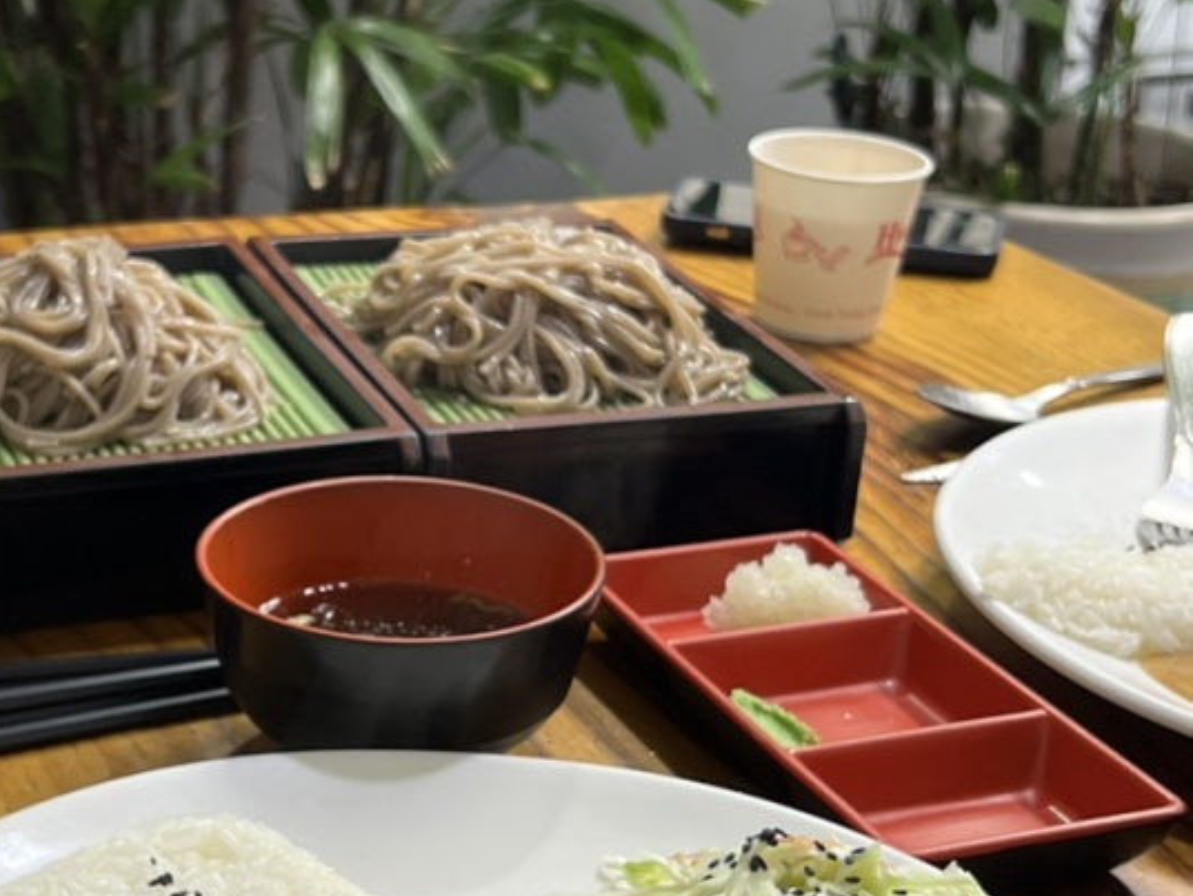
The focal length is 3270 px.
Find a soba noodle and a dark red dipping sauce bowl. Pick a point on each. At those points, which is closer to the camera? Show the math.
Soba noodle: at (543, 319), depth: about 100.1 cm
Dark red dipping sauce bowl: at (396, 612), depth: about 86.3 cm
Compare the depths: 86.3 < 100.1
Closer to the camera: dark red dipping sauce bowl
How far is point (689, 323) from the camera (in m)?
1.005
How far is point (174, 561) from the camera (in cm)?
91.5
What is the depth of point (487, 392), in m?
0.987
